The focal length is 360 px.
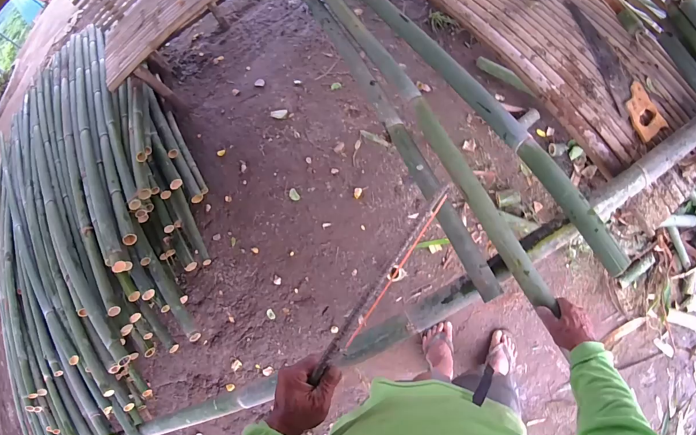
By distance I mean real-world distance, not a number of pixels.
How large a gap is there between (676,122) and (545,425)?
116.0 cm

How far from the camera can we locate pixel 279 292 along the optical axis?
138.2 centimetres

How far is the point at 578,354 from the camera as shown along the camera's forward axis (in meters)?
0.453

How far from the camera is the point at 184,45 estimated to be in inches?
75.45

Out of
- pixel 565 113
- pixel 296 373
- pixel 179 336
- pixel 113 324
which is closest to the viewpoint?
pixel 296 373

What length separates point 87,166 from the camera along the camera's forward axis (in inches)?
46.20

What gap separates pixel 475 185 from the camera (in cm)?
67.1

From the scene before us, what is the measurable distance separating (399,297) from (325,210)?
456mm

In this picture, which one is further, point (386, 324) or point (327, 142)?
point (327, 142)

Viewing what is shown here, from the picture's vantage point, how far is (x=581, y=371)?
0.424 meters

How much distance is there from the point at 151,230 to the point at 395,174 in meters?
1.105

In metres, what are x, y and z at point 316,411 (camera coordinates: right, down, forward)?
(-0.043, 0.226, 0.370)

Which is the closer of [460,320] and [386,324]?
[386,324]

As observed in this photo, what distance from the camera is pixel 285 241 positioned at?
1.439 meters

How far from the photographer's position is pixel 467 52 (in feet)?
4.580

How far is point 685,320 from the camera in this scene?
0.909 metres

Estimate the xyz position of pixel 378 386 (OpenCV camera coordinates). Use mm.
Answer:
(42, 268, 516)

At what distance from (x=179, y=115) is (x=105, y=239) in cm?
100.5

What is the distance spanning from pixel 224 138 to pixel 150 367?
1164 millimetres

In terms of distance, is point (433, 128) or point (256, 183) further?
point (256, 183)

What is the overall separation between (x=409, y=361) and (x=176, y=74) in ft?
6.597

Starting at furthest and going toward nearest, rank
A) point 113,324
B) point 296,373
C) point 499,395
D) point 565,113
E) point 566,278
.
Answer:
1. point 566,278
2. point 113,324
3. point 565,113
4. point 499,395
5. point 296,373

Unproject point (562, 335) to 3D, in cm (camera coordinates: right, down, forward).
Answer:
(37.3, 21.2, 51.9)
